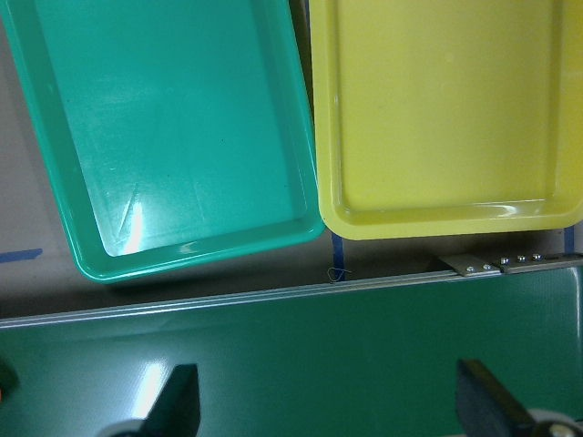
<question>Distance of point (x=332, y=257) from the lens?</question>
<answer>Point (x=332, y=257) has a depth from the camera of 17.1 in.</answer>
<question>Depth reading at point (x=508, y=102)?</question>
<answer>The camera's distance to point (x=508, y=102) comes out to 16.0 in.</answer>
<question>Quick one: depth of point (x=504, y=381)?</question>
<answer>The depth of point (x=504, y=381) is 14.9 in.</answer>
<question>How much is the distance from point (x=254, y=35) to point (x=496, y=340)?</question>
<answer>A straight line from point (x=254, y=35) to point (x=496, y=340) would be 13.8 in long.</answer>
<question>Please tell me the depth of point (x=23, y=37) as seen from the camera.</question>
<answer>Along the camera's viewing axis, point (x=23, y=37) is 14.8 in out.</answer>
<question>Tell me the distance between the camera and point (x=525, y=15).</question>
<answer>The distance from the camera to point (x=525, y=15) is 15.4 in.</answer>
<question>Say the depth of point (x=254, y=35).</question>
<answer>Point (x=254, y=35) is at a depth of 15.5 in.</answer>
